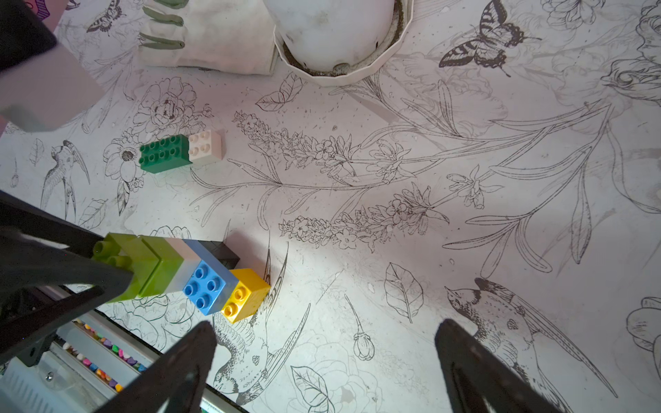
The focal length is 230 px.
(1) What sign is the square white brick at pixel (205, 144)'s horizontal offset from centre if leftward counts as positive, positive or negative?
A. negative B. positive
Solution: B
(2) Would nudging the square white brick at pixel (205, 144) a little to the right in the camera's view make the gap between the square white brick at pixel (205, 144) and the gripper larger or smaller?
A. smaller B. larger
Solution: A
